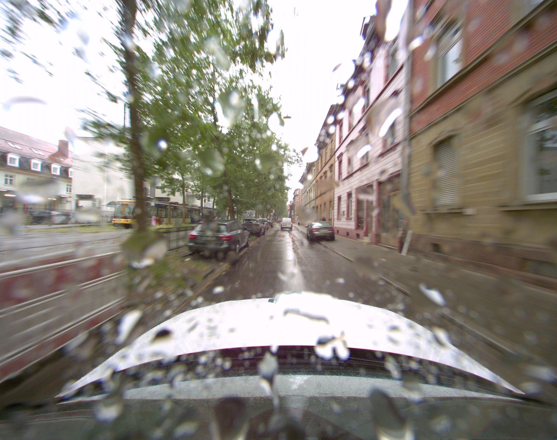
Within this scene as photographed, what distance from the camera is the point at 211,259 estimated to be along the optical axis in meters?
7.43

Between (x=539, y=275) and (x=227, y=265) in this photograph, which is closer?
(x=539, y=275)

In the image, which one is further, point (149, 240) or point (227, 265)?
point (227, 265)

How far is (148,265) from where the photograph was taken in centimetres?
493

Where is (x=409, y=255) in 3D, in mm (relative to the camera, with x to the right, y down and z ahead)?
(4826, 1362, 7895)

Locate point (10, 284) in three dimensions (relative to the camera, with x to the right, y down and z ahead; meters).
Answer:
(-2.37, 0.57, 1.82)

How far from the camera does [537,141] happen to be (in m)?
4.60

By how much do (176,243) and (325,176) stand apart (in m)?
20.5

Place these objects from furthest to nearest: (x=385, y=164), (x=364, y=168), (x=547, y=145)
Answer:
(x=364, y=168) > (x=385, y=164) > (x=547, y=145)

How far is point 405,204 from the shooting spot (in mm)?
8366

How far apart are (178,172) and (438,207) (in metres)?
8.38

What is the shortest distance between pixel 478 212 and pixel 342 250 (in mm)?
5457

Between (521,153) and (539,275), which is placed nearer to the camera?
(539,275)

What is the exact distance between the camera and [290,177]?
49.9ft

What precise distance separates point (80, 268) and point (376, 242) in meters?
11.3

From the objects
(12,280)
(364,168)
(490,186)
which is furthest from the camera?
(364,168)

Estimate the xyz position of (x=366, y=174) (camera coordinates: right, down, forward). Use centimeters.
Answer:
(510, -265, 1264)

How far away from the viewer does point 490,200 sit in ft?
16.5

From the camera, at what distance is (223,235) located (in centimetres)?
755

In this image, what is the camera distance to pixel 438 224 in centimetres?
669

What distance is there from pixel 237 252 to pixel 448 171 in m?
7.78

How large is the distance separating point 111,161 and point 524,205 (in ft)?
31.4

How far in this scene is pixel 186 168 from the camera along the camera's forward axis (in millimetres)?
6350
